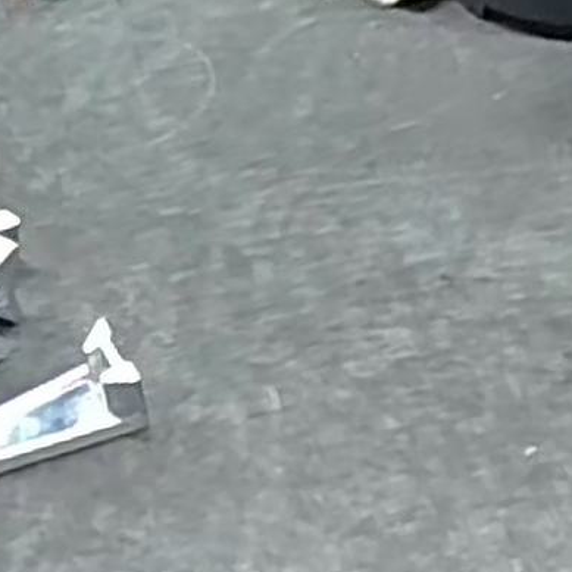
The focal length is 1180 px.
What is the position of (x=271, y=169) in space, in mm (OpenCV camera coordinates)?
(-8, -64, 654)

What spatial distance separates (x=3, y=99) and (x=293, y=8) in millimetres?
199

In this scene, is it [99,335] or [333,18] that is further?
[333,18]

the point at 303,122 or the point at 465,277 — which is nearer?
the point at 465,277

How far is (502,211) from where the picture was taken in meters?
0.616

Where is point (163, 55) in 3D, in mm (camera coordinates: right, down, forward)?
(-77, -146, 747)

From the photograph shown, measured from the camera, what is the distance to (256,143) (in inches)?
26.53

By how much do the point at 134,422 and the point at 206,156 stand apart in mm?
200

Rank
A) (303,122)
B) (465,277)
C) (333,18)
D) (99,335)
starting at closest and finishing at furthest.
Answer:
(99,335), (465,277), (303,122), (333,18)

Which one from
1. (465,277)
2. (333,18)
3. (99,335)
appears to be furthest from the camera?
(333,18)

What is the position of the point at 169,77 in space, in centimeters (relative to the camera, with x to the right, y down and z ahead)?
(-7.2, -12.8, 72.8)

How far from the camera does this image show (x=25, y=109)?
71.1 centimetres

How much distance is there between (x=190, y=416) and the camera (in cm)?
52.4

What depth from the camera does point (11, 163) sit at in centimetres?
67.0

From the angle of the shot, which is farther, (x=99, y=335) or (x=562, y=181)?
(x=562, y=181)

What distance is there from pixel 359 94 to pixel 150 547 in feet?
1.077

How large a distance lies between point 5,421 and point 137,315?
0.292ft

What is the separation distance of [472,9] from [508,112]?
0.359 ft

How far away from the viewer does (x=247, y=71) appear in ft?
2.389

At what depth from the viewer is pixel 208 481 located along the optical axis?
1.633 ft

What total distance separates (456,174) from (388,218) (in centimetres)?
5.2

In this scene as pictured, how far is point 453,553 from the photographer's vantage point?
46.6 centimetres

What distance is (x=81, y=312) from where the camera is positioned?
0.579m
